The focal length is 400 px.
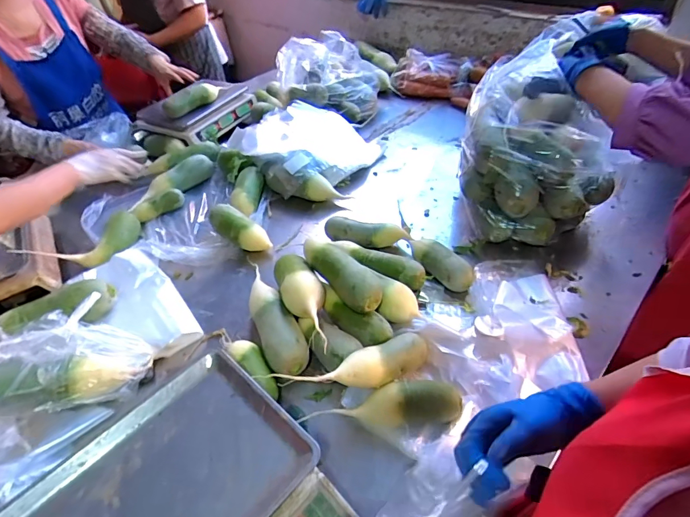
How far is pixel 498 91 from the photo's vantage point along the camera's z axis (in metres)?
0.825

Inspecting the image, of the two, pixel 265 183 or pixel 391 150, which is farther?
pixel 391 150

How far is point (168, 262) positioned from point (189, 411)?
441 mm

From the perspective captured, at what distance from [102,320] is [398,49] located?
1581 mm

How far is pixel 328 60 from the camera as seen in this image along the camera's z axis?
148.0cm

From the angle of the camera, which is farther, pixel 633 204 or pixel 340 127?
pixel 340 127

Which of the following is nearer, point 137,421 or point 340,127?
point 137,421

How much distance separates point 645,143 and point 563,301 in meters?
0.295

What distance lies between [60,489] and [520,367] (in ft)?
2.115

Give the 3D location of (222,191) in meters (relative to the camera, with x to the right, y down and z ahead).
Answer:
(-0.346, -0.190, 1.127)

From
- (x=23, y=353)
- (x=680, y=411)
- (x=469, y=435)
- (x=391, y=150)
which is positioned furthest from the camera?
(x=391, y=150)

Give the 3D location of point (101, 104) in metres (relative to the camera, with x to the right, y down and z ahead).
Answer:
(-0.847, -0.536, 1.392)

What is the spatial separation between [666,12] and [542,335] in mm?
1012

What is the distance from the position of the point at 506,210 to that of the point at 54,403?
84.5 centimetres

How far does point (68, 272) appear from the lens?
0.900m

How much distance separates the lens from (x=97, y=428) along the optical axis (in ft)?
2.083

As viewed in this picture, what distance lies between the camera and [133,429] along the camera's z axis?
53.6 centimetres

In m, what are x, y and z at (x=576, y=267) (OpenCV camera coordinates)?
(0.480, 0.019, 0.829)

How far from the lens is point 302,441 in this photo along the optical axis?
49.2 cm

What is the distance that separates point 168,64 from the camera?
130.7 centimetres

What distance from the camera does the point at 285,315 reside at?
27.37 inches

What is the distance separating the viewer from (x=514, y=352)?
2.081 ft

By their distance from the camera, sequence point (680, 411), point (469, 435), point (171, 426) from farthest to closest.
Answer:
point (171, 426)
point (469, 435)
point (680, 411)
